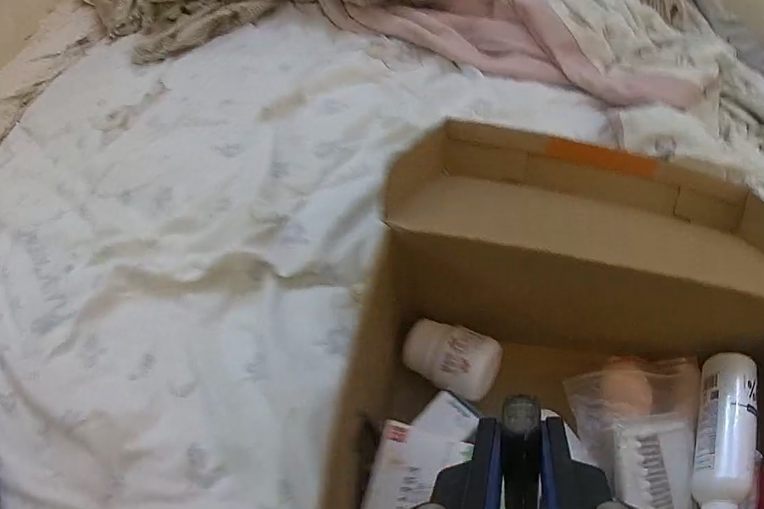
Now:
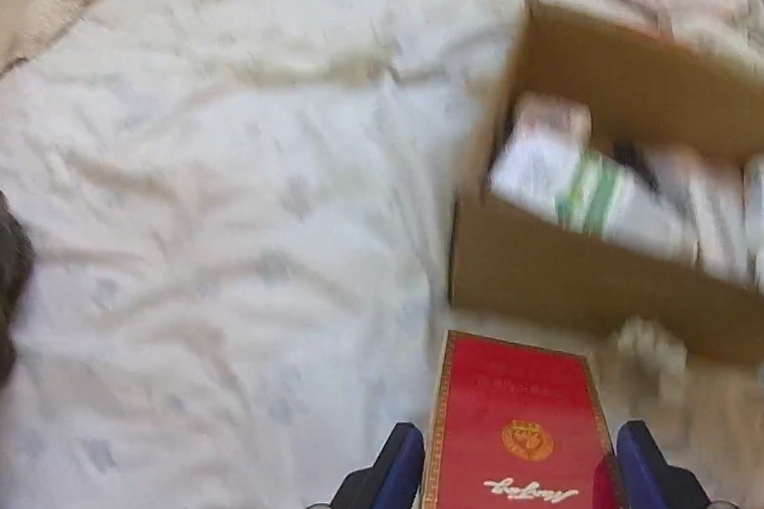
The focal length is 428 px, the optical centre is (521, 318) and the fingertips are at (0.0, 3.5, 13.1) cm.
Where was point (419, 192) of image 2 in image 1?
[306, 479]
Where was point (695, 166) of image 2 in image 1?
[634, 392]
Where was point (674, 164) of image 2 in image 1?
[606, 397]
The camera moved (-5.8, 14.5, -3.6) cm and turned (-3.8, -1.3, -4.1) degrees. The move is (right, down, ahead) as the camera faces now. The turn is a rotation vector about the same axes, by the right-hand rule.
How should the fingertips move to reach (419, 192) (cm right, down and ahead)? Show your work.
Same point in image 1: (306, 479)
Lens distortion: too large to triangulate
Depth: about 25.0 cm
Right of the camera: about -6.3 cm
Down from the camera: about -7.7 cm
From the fingertips = (right, down, depth) - fingertips = (-6.3, -7.7, 25.0) - (0.0, 3.5, 13.1) = (-6.3, -11.2, 11.9) cm
Would the fingertips close on that exact spot? no
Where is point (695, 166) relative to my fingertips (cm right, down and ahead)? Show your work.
Same point in image 1: (634, 392)
Lens distortion: too large to triangulate
Depth: about 29.2 cm
Right of the camera: about 13.3 cm
Down from the camera: about -11.6 cm
From the fingertips = (right, down, depth) - fingertips = (13.3, -11.6, 29.2) - (0.0, 3.5, 13.1) = (13.3, -15.1, 16.1) cm
Would the fingertips close on that exact spot? no
